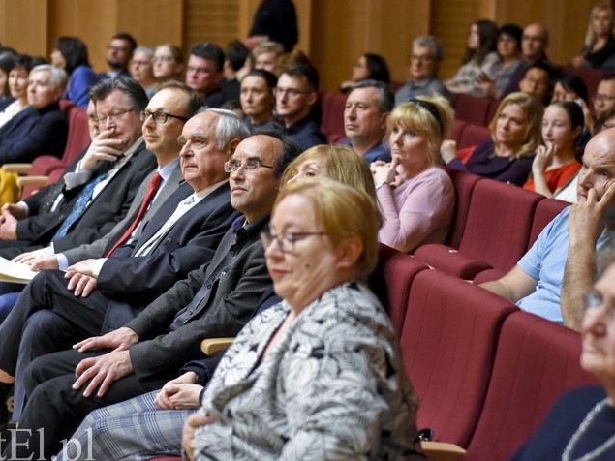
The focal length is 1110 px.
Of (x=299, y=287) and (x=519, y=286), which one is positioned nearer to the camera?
(x=299, y=287)

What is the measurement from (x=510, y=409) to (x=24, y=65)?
16.2ft

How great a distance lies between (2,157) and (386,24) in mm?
5005

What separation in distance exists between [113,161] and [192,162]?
1.07 metres

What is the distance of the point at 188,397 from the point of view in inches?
103

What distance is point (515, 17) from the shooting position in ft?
33.4

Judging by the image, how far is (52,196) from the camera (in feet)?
15.8

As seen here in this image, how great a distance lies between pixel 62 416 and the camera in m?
2.87

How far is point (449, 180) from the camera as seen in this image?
4.16 metres

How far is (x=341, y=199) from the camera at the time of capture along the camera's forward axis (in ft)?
6.56

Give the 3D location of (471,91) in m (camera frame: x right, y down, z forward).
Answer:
(1.24, -1.06, 8.43)

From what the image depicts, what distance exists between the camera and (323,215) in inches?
78.5

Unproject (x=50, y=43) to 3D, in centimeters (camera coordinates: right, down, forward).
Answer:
(-230, -168, 989)

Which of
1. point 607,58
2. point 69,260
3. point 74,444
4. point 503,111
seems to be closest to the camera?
point 74,444

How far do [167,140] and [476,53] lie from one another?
5294mm

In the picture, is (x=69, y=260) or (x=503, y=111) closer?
(x=69, y=260)

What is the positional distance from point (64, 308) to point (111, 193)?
0.94 m

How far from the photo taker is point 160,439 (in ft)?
8.47

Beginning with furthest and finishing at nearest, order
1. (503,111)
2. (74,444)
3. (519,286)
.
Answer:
(503,111) → (519,286) → (74,444)

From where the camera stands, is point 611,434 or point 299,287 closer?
point 611,434

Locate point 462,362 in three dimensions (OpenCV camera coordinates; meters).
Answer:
(0.32, 0.28, 2.33)

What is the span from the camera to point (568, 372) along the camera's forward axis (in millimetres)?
1943

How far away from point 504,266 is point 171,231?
3.97ft
